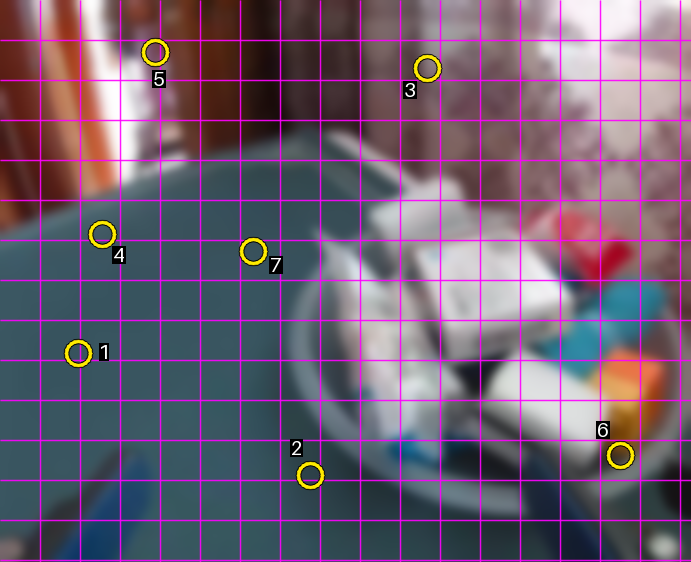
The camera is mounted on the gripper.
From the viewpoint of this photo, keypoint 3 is 57 cm away.
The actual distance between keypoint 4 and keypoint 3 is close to 46 cm.
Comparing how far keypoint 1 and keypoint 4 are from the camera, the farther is keypoint 4.
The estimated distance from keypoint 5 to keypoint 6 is 279 cm.
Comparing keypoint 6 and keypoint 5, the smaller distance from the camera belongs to keypoint 6.
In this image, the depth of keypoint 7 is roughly 36 cm.
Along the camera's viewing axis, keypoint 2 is 20 cm out.
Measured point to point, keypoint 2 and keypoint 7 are 21 cm apart.
